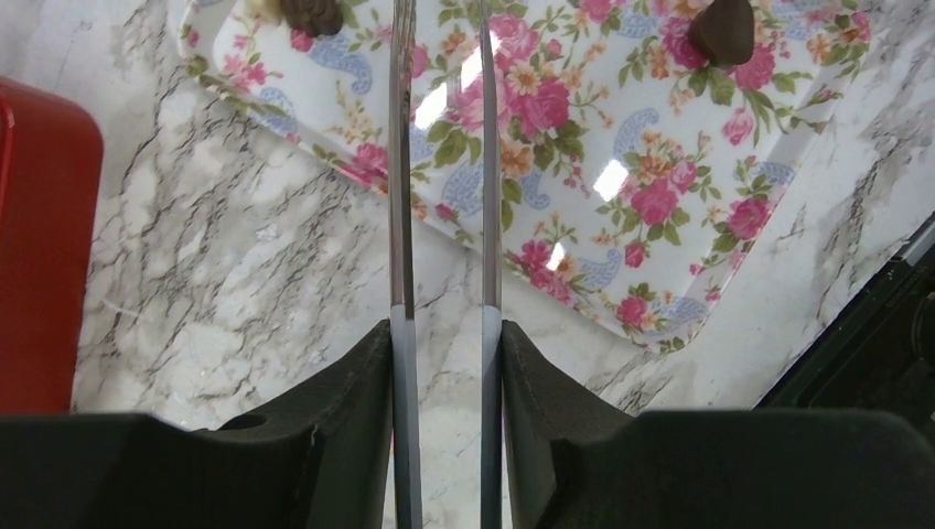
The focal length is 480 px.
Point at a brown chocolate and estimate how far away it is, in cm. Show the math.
Location: (722, 24)
Edge pixels: (688, 33), (753, 33)
Apparent span = 753 - 688 = 65 px
Actual span ≈ 3.1 cm
Depth = focal length * actual span / apparent span = 480 * 3.1 / 65 = 22.9 cm
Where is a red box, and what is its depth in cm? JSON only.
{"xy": [50, 132], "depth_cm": 19.1}
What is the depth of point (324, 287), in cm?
24.6
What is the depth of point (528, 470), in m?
0.08
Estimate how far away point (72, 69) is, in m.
0.22
